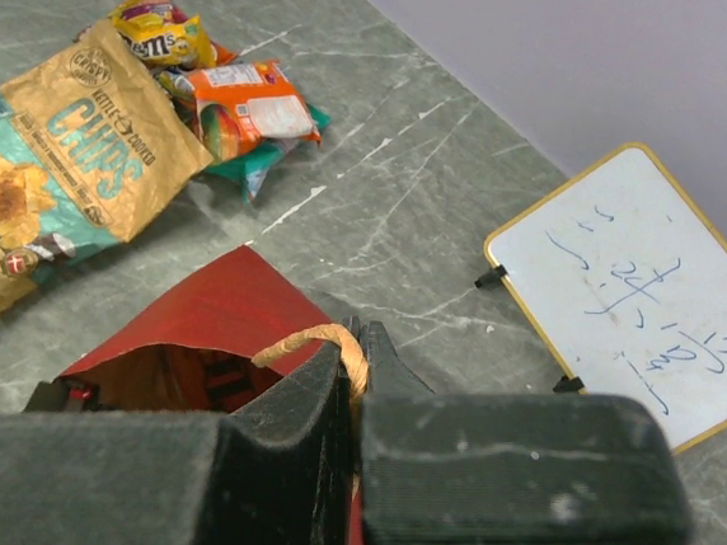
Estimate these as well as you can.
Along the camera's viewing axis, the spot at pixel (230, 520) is 1.4 inches out.
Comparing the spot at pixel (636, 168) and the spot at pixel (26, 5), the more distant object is the spot at pixel (26, 5).
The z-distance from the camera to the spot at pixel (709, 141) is 20.6 inches.
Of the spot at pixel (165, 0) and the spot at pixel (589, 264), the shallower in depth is the spot at pixel (589, 264).
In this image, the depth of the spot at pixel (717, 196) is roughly 21.7 inches.
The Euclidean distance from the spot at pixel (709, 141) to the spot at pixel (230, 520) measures 25.2 inches.
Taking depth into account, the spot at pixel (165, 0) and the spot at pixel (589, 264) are 24.4 inches apart.
